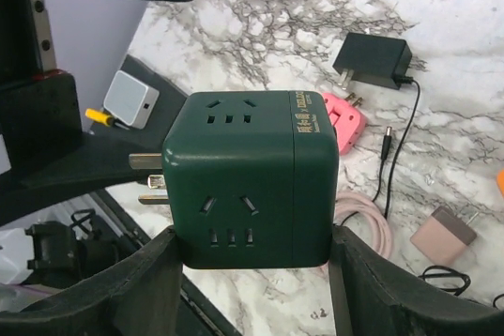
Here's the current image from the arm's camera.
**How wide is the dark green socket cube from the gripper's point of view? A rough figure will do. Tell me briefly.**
The dark green socket cube is roughly 6 cm across.

